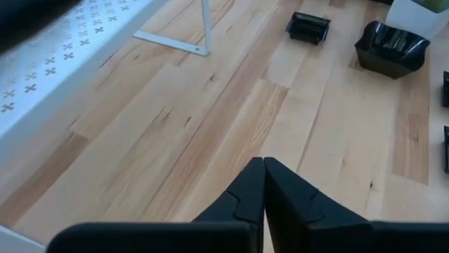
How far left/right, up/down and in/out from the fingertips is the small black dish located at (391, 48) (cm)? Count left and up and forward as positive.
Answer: -21.1, +3.0, +30.5
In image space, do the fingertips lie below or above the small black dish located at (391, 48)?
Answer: below
